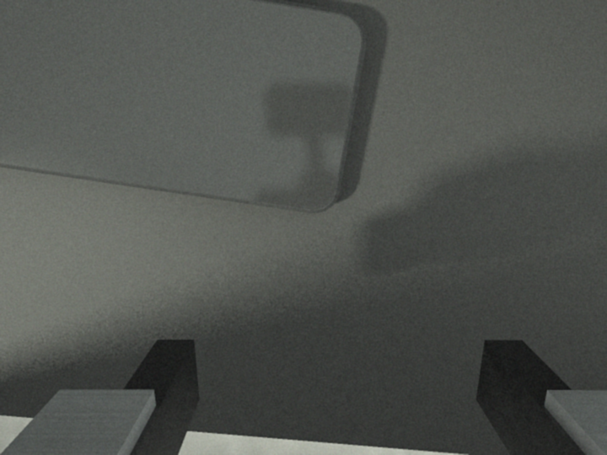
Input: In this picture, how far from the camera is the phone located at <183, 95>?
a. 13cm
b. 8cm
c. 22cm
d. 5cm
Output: a.
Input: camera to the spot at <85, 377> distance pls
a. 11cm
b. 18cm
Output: b.
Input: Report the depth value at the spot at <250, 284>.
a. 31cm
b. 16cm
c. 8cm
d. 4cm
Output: b.
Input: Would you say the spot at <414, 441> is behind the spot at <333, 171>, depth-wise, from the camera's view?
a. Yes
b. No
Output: a.
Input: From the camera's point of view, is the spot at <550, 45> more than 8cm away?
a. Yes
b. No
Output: a.
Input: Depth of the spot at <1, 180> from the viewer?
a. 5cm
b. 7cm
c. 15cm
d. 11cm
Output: c.
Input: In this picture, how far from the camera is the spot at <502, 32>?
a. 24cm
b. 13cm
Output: b.
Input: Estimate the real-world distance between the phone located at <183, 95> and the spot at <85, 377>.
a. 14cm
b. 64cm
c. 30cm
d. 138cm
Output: a.
